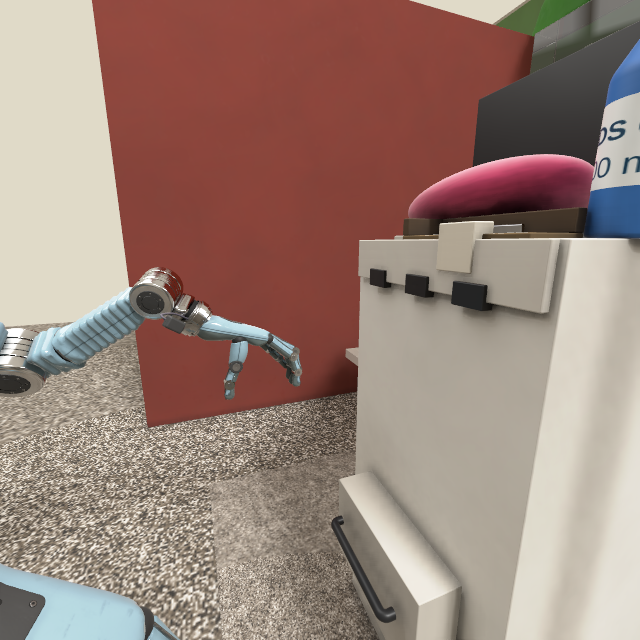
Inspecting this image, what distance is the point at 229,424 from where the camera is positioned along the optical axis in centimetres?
159.8

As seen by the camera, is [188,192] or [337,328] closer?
[188,192]

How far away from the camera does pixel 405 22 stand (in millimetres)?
1593

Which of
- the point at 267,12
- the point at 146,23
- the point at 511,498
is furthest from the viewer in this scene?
the point at 267,12

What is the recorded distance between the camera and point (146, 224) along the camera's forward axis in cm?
139.3

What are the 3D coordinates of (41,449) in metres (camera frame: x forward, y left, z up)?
(1.407, 1.166, -0.542)

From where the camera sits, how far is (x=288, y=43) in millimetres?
1437

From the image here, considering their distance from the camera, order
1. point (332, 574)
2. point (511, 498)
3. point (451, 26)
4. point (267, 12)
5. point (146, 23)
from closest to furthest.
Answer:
point (511, 498), point (332, 574), point (146, 23), point (267, 12), point (451, 26)

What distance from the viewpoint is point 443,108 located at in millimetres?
1757

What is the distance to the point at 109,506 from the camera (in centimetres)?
110.4

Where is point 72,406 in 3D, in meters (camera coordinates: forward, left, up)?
(1.774, 1.306, -0.457)

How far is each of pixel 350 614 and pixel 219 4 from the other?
2052mm

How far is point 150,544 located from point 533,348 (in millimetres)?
1125

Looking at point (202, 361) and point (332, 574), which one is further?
point (202, 361)

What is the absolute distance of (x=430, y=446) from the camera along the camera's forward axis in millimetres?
509

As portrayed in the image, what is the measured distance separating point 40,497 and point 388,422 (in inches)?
49.89

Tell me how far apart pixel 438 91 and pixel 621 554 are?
77.50 inches

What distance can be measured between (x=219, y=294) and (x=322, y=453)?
2.747 feet

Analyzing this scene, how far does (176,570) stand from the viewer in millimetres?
889

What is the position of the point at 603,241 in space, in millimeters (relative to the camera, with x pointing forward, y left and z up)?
(313, -264, 73)

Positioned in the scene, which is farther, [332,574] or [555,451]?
[332,574]

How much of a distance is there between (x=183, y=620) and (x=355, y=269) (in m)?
1.474

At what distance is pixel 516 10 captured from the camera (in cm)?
254.3
